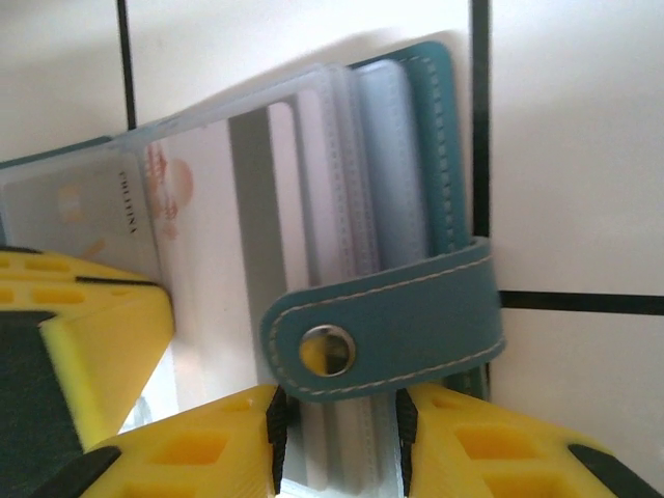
### Scanning the photo from top to bottom, do you reach the strap near (415, 322) after the pages near (332, 176)?
yes

### If the robot collected items in top-down order as shown in the photo, which of the strap near (415, 322) or the pages near (332, 176) would be collected later?
the strap

